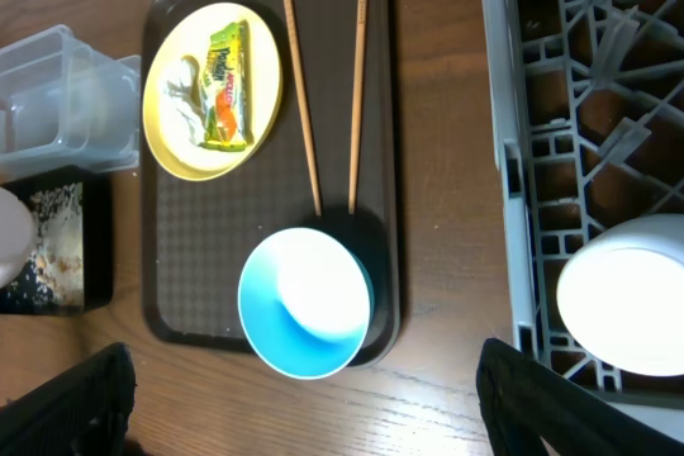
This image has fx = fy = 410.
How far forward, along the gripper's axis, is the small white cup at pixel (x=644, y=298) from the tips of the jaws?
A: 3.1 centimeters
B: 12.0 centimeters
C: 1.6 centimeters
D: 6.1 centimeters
D
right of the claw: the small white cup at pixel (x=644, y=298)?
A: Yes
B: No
A
